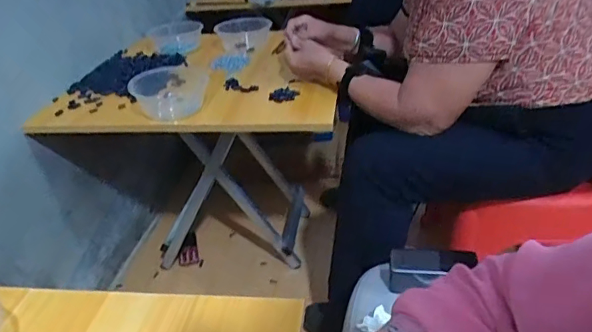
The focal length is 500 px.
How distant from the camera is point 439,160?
0.865 meters

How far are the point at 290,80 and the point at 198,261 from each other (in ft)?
2.019

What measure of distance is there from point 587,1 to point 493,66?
0.618 feet

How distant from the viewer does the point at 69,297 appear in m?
0.527

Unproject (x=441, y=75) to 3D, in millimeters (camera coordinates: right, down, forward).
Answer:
(233, -145, 800)

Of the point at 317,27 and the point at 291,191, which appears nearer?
the point at 317,27

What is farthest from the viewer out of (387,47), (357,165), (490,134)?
(387,47)

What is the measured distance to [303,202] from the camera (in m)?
1.474

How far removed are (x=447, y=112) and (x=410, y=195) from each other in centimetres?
16.8

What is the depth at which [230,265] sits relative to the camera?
1.371 metres

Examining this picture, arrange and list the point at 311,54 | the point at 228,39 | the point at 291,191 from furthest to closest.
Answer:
the point at 291,191 > the point at 228,39 > the point at 311,54

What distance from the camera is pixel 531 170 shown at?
0.903 meters

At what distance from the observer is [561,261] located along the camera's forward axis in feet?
0.981

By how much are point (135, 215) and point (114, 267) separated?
6.99 inches

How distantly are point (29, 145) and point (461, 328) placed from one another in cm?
94.0

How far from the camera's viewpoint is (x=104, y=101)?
1.030m

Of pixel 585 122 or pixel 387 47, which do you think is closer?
pixel 585 122

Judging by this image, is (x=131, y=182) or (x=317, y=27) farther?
(x=131, y=182)

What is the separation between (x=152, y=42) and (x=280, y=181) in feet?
1.713

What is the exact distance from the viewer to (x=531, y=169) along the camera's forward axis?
904 millimetres

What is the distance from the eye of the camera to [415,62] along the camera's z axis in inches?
32.94

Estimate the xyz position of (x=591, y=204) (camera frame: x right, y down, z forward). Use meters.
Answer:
(0.560, 0.073, 0.947)

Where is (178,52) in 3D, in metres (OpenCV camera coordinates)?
(-0.300, -0.288, 1.265)
